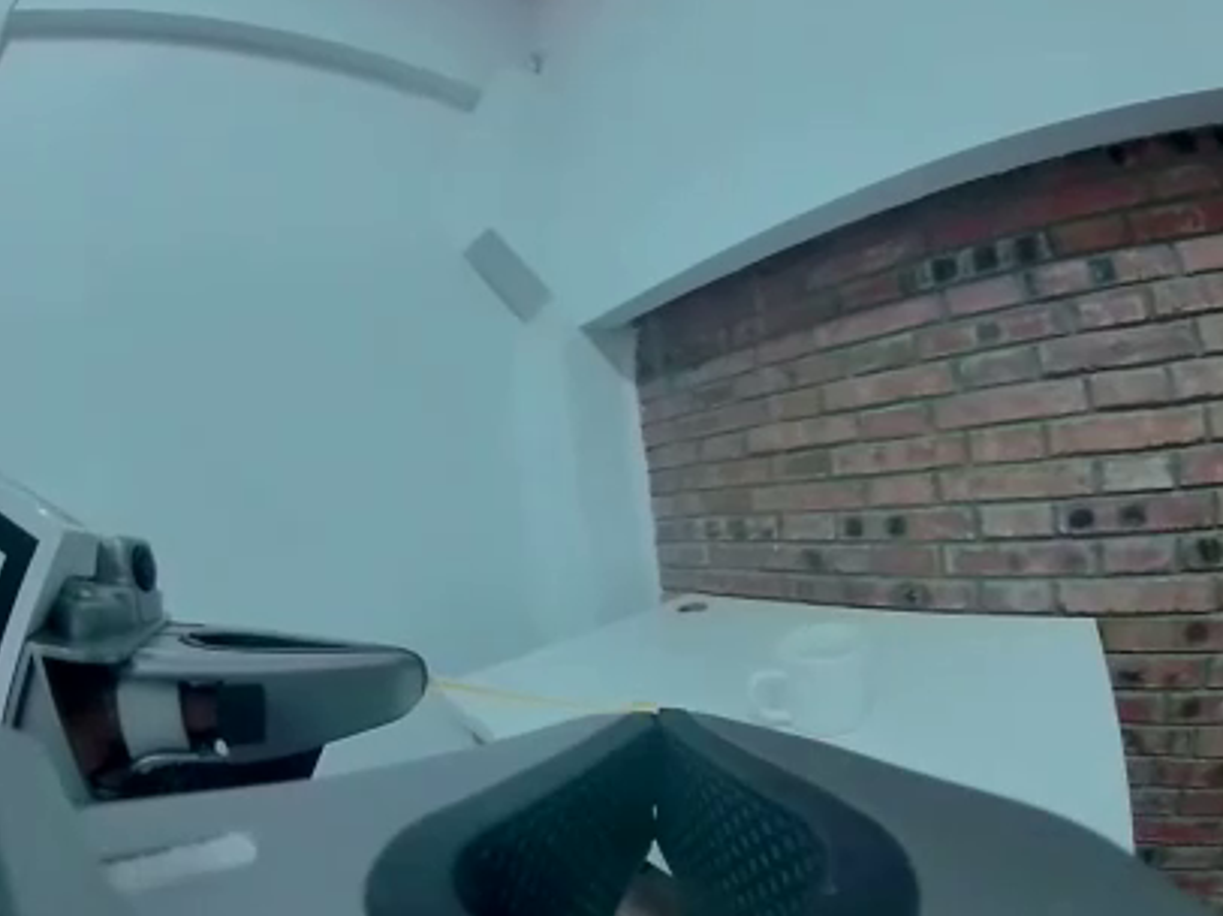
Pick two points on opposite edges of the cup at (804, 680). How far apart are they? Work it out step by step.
Physical span ≈ 11.5 cm
Edge pixels: (751, 680), (866, 680)
Span in the image = 866 − 751 = 115 px
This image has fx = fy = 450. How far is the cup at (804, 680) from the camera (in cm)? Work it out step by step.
Distance from the camera = focal length × physical span ÷ span in the image = 450 × 11.5 ÷ 115 = 45.0 cm
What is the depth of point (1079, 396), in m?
0.511
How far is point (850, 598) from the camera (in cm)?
79.2
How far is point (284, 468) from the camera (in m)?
0.709
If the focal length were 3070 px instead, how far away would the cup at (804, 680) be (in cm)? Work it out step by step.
Distance from the camera = focal length × physical span ÷ span in the image = 3070 × 11.5 ÷ 115 = 307.0 cm
